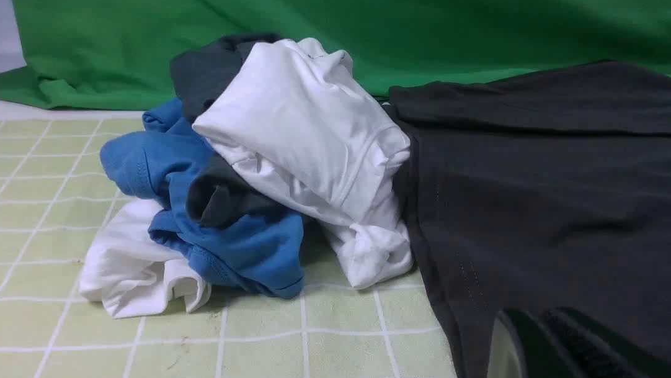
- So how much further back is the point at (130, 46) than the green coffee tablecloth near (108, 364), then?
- 28.7 cm
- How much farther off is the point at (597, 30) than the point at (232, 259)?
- 28.8 cm
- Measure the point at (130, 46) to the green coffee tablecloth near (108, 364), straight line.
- 38.7 cm
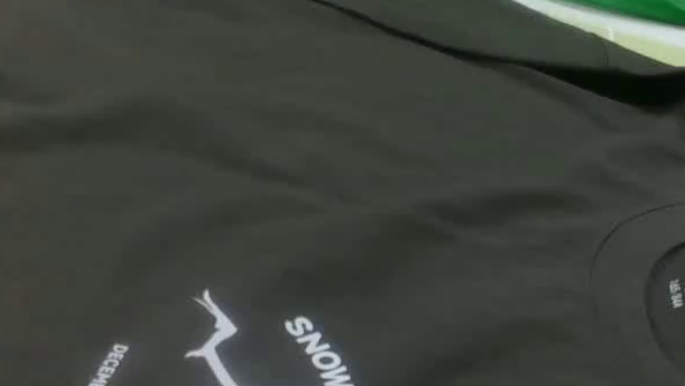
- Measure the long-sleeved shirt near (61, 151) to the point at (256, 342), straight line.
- 11.3 cm
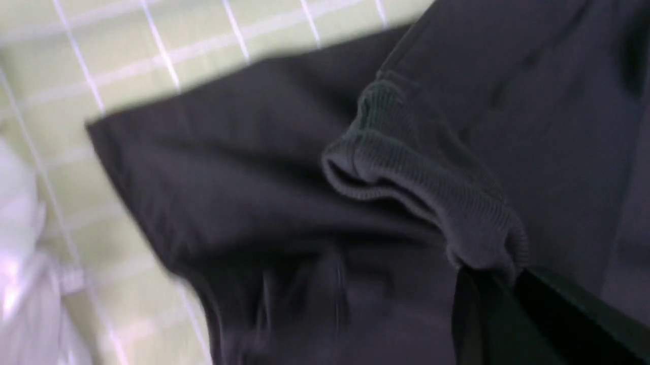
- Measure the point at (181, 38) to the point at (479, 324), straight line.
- 25.6 cm
